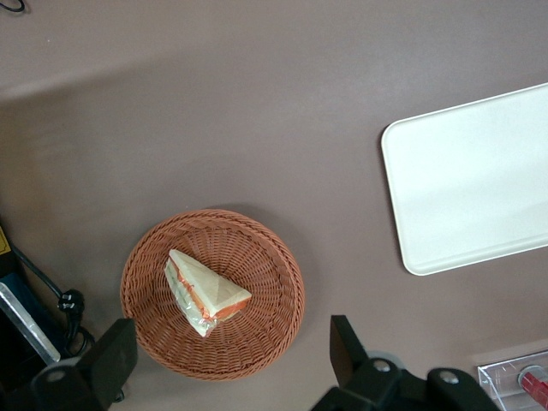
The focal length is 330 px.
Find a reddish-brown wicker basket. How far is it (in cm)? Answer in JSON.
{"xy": [227, 241], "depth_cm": 55.0}
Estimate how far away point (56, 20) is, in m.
0.501
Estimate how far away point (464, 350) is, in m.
0.605
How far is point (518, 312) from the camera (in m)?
0.590
